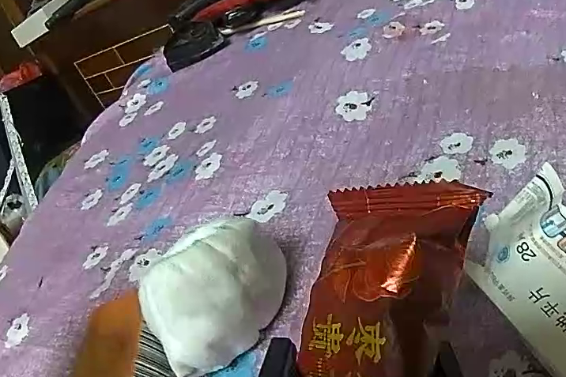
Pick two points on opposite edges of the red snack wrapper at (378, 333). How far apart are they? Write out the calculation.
True size ≈ 3.2 cm
Edges: (304, 320), (440, 345)
Size in pixels = √((440 − 304)² + (345 − 320)²) = 138 px
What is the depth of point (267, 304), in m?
0.19
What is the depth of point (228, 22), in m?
0.48
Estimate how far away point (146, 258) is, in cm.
26.4
